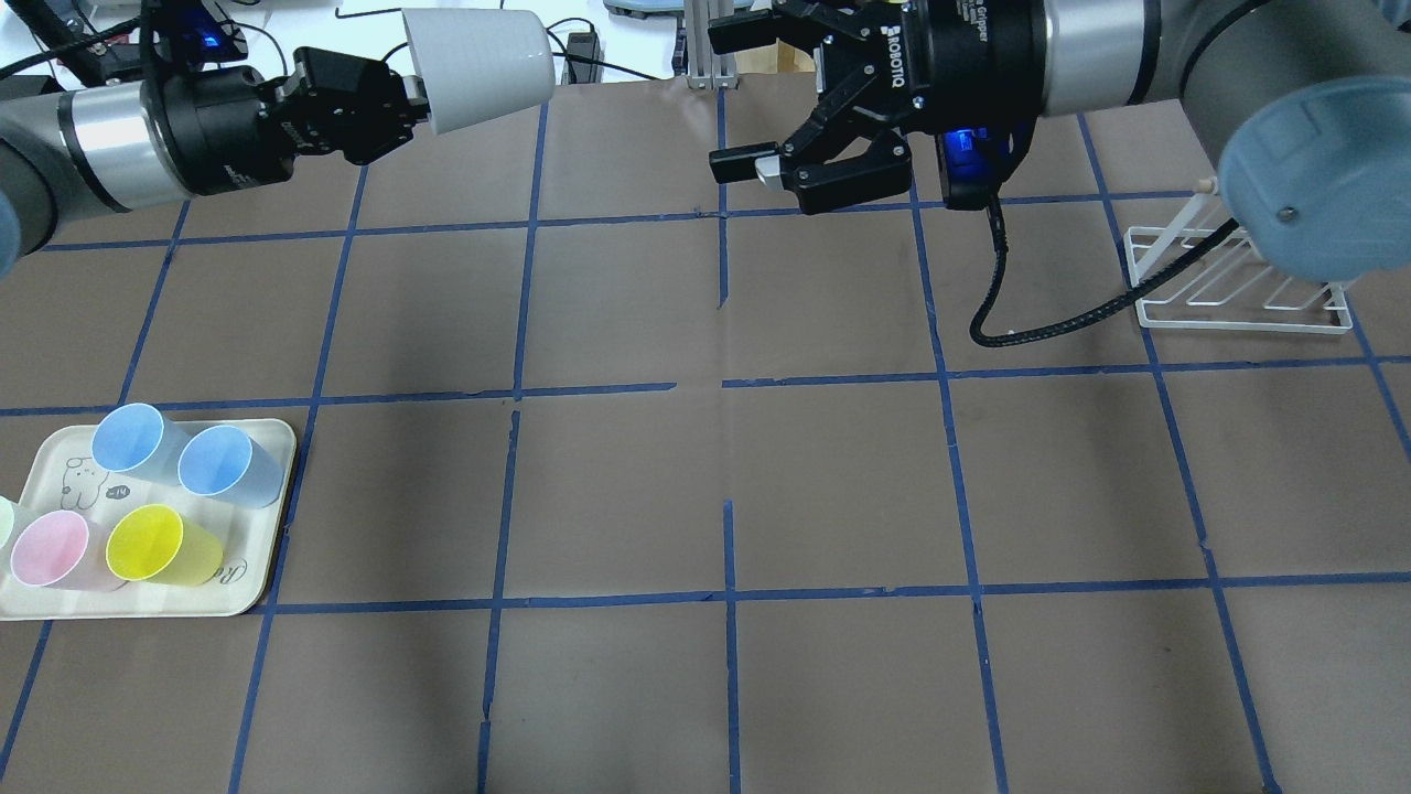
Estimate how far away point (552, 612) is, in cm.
78.4
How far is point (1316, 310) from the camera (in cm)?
87.5
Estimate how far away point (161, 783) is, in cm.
74.3
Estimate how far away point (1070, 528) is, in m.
0.797
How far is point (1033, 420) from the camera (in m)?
0.844
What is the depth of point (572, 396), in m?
0.888
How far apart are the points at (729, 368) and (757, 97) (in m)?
0.413
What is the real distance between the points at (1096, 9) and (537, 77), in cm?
32.7
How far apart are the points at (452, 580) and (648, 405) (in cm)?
28.0
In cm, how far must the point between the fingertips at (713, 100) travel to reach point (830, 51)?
6.9
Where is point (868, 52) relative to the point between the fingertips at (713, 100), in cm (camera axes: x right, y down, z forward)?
8.2, -1.5, -2.9
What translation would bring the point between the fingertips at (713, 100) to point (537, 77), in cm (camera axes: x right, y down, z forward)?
-11.5, -4.0, 6.5
